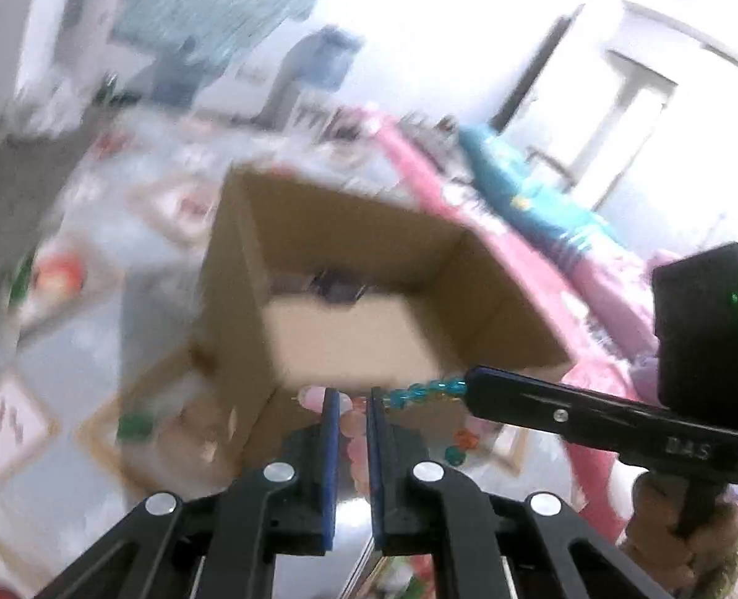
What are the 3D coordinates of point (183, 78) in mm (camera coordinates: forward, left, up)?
(1679, 1023, 1252)

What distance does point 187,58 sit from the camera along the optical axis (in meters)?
1.609

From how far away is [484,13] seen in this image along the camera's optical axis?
1929mm

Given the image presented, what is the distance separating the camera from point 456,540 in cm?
5.1

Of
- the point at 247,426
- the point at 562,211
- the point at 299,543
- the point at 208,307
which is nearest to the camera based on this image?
the point at 299,543

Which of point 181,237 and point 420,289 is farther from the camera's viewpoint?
point 420,289

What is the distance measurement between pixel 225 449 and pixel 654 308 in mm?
292

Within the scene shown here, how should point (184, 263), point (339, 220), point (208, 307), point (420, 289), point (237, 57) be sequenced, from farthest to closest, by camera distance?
point (237, 57) > point (420, 289) > point (339, 220) > point (184, 263) > point (208, 307)

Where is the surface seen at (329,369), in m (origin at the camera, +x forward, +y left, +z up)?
(0.333, 0.035, -0.062)

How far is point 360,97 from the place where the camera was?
2.164 m

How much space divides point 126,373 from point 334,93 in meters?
2.226

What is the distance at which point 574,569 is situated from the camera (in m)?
0.041

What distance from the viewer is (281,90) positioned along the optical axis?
201.4cm

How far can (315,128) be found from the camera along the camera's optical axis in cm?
205.2

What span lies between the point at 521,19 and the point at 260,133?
2.498 m

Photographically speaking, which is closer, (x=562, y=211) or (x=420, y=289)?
(x=420, y=289)

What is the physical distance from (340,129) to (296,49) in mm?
1301

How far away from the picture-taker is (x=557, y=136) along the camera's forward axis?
2785 millimetres

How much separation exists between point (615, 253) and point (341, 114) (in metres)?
1.084

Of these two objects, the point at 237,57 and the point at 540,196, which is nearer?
the point at 540,196

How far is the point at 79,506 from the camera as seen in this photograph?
5.92 inches

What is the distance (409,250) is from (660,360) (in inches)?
12.43

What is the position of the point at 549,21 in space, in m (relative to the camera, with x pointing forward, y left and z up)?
(2.035, -1.368, 2.083)
